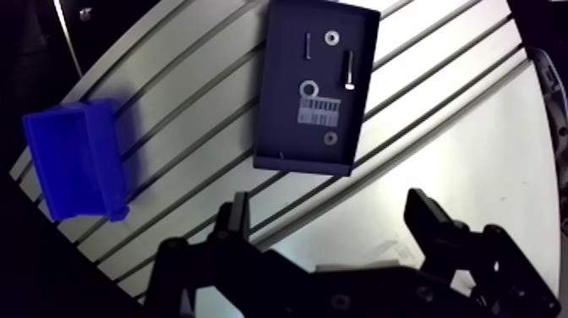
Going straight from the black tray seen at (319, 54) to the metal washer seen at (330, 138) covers 10.7 cm.
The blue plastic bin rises 7.8 cm from the table.
